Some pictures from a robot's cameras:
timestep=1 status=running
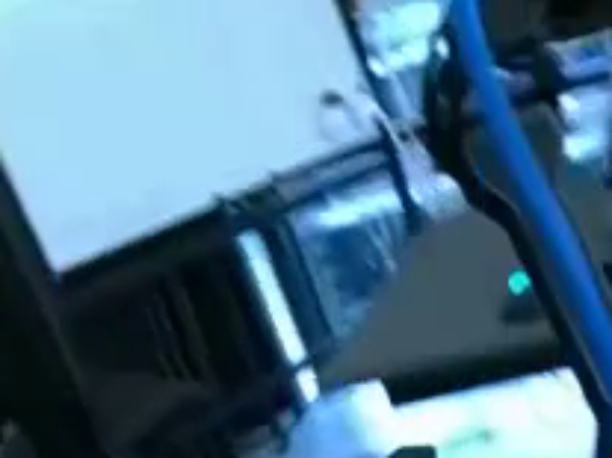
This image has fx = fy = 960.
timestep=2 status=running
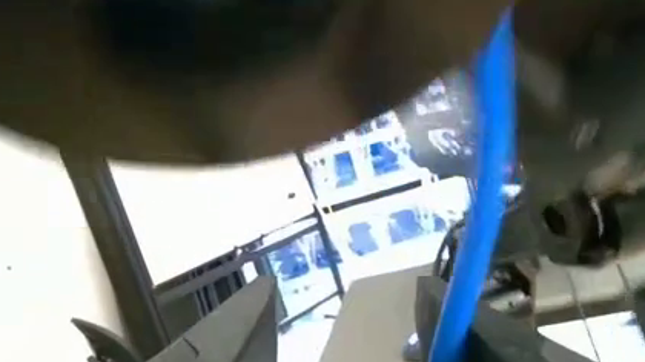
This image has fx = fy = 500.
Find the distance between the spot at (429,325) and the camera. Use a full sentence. The spot at (429,325) is at a depth of 10 centimetres.
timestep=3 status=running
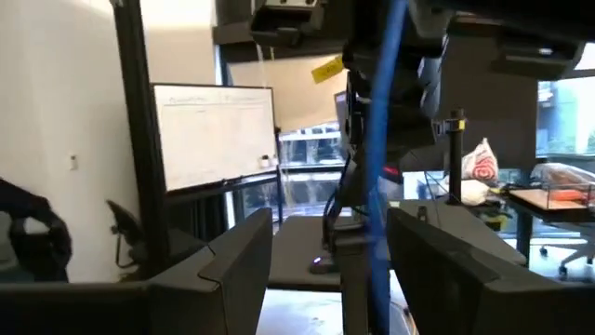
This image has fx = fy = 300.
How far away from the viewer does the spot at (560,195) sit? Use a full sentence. Looking through the camera, the spot at (560,195) is about 182 centimetres away.
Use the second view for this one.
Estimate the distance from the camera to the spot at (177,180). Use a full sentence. The z-distance from the camera to the spot at (177,180) is 277 centimetres.
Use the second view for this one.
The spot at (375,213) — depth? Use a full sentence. Looking through the camera, the spot at (375,213) is about 343 centimetres away.
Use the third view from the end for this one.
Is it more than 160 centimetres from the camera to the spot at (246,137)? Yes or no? Yes.
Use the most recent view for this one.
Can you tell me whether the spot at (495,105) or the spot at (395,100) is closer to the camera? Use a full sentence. Depth-wise, of the spot at (495,105) and the spot at (395,100), the nearer is the spot at (395,100).
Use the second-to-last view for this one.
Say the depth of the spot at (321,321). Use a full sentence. The z-distance from the camera to the spot at (321,321) is 340 centimetres.
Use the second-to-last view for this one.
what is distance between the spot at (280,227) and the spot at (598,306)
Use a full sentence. The vector from the spot at (280,227) to the spot at (598,306) has a length of 248 centimetres.
